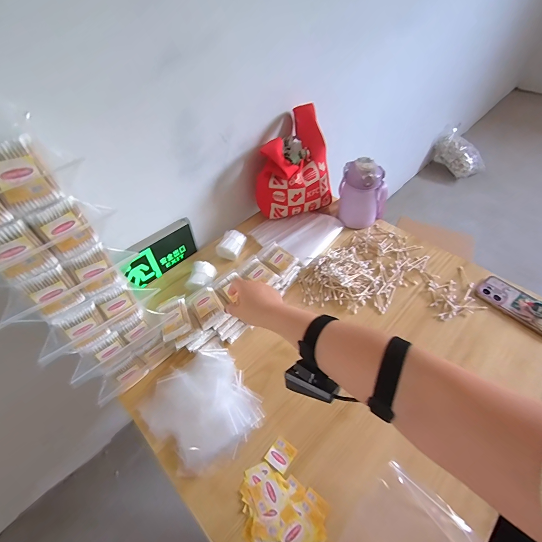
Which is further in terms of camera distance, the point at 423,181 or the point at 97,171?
the point at 423,181

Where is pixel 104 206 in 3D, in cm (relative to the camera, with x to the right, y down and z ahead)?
(-37.0, -14.4, 66.5)

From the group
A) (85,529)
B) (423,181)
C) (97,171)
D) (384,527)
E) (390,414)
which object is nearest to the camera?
(390,414)

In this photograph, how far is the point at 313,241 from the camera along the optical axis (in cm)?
78.9

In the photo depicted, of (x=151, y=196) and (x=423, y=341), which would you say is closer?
(x=423, y=341)

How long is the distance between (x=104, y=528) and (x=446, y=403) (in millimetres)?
1014

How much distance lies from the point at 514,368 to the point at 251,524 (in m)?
0.541

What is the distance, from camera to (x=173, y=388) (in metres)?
0.567

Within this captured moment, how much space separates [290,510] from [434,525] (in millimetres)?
203

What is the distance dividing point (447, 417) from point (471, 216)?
1823 millimetres

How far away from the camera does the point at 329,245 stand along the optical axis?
0.808m

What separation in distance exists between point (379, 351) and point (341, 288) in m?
0.370

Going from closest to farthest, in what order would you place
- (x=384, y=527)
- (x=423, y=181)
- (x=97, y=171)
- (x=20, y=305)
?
(x=20, y=305)
(x=384, y=527)
(x=97, y=171)
(x=423, y=181)

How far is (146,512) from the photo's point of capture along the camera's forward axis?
2.734 feet

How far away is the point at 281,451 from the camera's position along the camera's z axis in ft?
1.636

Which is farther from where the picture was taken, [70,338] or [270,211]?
[270,211]

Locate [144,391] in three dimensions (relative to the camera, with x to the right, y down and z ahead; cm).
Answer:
(-24.4, 23.3, 57.4)

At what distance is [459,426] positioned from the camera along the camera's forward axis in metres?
0.239

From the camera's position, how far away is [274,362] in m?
0.598

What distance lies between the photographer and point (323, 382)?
1.231 feet

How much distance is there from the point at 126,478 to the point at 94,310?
0.720 m

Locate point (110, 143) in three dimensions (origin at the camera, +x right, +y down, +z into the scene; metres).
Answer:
(-0.347, -0.276, 0.647)

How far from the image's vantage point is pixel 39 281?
0.389 m
